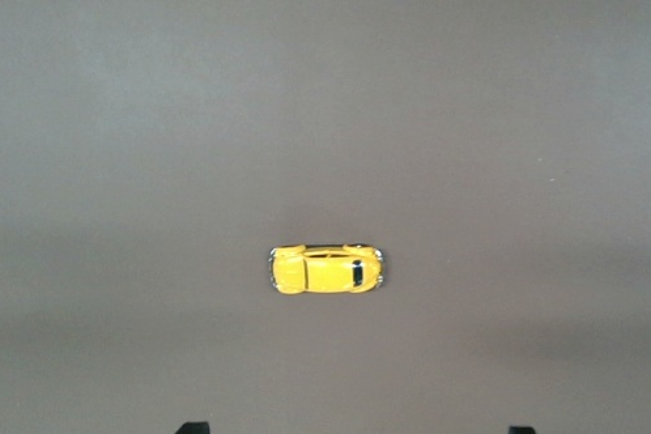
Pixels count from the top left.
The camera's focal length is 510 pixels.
Input: Give me the width of the yellow beetle car at column 302, row 267, please. [centimetres]
Output: ~4.6 centimetres
Input: how long is the yellow beetle car at column 302, row 267 actually, not in the image
[centimetres]
Output: ~11.0 centimetres
